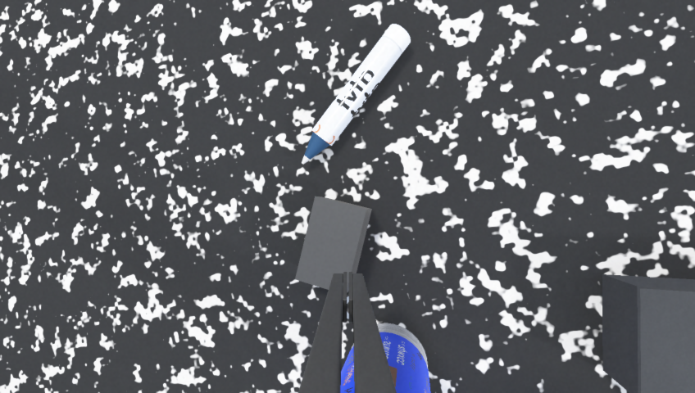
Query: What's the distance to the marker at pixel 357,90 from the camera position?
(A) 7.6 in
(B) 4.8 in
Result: A
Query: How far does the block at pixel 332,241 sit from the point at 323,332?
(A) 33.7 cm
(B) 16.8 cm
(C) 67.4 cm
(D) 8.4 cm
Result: D
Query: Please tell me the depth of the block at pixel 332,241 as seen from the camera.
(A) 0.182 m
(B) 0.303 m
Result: A
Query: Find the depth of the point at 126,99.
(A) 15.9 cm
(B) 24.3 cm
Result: B
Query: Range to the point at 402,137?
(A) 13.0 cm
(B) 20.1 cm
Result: B
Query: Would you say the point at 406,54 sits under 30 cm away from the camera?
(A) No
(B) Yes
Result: B
